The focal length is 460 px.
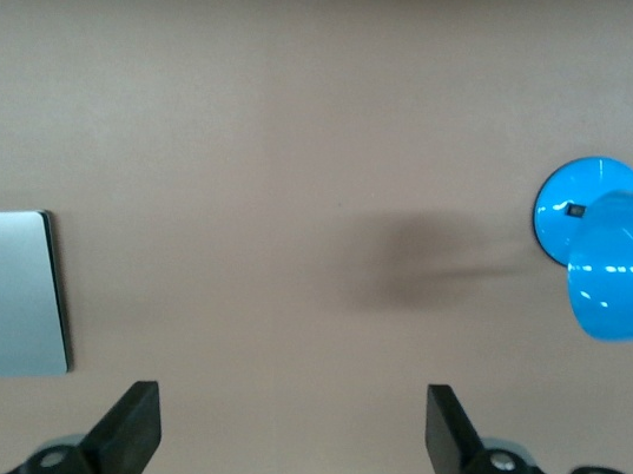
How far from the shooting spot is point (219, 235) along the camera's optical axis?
0.56 metres

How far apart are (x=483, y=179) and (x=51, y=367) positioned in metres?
0.59

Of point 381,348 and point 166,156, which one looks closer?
point 166,156

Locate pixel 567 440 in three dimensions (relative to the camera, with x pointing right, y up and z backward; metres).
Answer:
(0.343, -0.278, -0.614)

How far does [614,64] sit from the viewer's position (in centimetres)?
52.8

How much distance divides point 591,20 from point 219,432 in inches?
27.16

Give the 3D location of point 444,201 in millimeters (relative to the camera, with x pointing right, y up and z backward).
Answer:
(158, 44, -557)

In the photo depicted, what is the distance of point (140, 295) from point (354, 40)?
0.40 m

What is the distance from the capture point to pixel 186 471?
2.037 ft

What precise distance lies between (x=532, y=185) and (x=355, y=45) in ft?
0.90

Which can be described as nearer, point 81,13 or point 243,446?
point 81,13

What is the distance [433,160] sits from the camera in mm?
548

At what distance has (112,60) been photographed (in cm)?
52.7

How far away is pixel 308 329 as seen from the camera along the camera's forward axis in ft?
1.92

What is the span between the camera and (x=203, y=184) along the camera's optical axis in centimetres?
55.3

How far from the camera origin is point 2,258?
1.839ft

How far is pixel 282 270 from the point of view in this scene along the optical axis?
57.2cm

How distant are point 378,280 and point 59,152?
0.42 meters

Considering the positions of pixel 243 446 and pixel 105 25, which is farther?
pixel 243 446

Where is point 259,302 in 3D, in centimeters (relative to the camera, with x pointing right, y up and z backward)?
(-7.1, -8.2, -57.9)

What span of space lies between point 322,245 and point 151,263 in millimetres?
213
